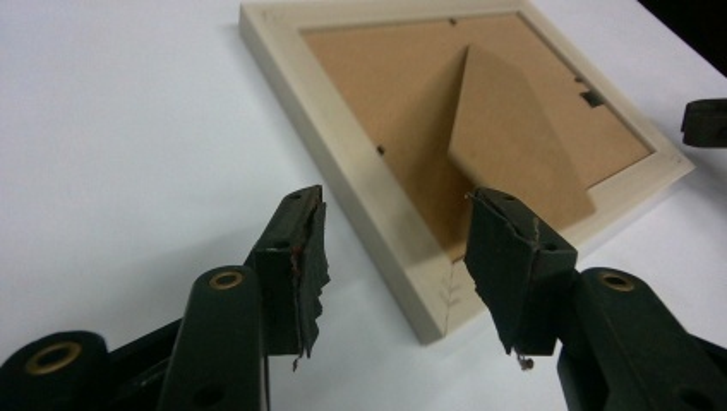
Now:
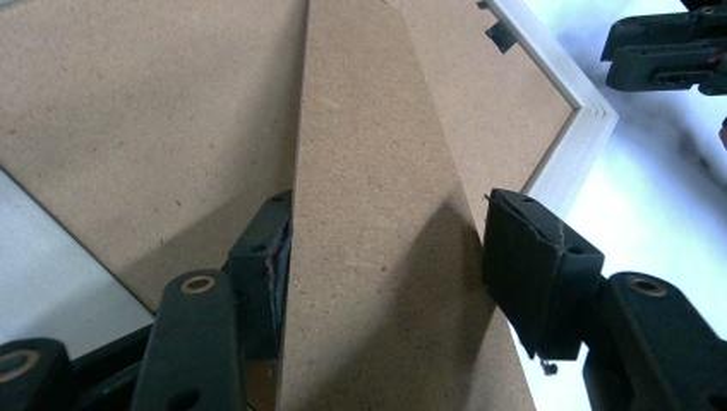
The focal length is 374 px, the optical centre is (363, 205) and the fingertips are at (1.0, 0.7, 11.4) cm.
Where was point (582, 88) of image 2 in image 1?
[658, 140]
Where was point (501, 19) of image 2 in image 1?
[592, 90]
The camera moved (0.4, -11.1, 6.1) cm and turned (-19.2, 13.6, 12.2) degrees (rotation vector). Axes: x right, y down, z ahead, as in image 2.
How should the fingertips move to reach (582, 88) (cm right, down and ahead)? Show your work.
Same point in image 1: (658, 140)
Lens distortion: small
Corrected for the turn = (658, 140) rotated by (19.2, -13.6, -12.2) degrees = (532, -36)
Parallax in y = -36 - 88 = -124 px
Pixels from centre = -36 - 205 = -241 px
Depth = (focal length × move down - pixels from centre × move ahead) / parallax = (374 × (-11.1) - (-241) × 6.1) / (-124) = (-4151.4 - (-1470.1)) / (-124) = -2681.3 / (-124) = 21.6 cm
Right of the camera ≈ 12.8 cm
Down from the camera ≈ -6.9 cm
From the fingertips = (right, down, depth) - fingertips = (12.8, -6.9, 21.6) - (1.0, 0.7, 11.4) = (11.8, -7.6, 10.2) cm
Between the fingers? no
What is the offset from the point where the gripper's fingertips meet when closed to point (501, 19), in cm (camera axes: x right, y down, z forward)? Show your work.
Same point in image 1: (592, 90)
Lens distortion: small
Corrected for the turn = (592, 90) rotated by (19.2, -13.6, -12.2) degrees = (470, -90)
Parallax in y = -90 - 19 = -109 px
Pixels from centre = -90 - 205 = -295 px
Depth = (focal length × move down - pixels from centre × move ahead) / parallax = (374 × (-11.1) - (-295) × 6.1) / (-109) = (-4151.4 - (-1799.5)) / (-109) = -2351.9 / (-109) = 21.6 cm
Right of the camera ≈ 8.0 cm
Down from the camera ≈ -10.9 cm
From the fingertips = (right, down, depth) - fingertips = (8.0, -10.9, 21.6) - (1.0, 0.7, 11.4) = (7.0, -11.6, 10.2) cm
Between the fingers? no
